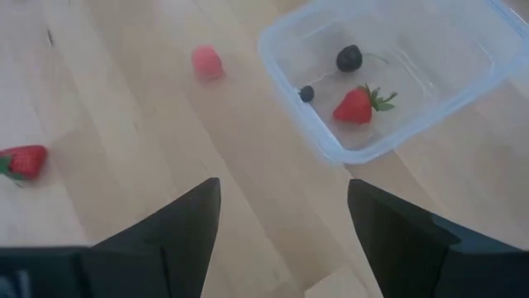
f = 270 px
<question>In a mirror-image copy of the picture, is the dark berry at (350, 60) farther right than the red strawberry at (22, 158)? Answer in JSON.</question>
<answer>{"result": "no"}</answer>
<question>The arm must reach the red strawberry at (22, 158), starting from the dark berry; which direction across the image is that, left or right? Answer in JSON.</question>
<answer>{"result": "left"}</answer>
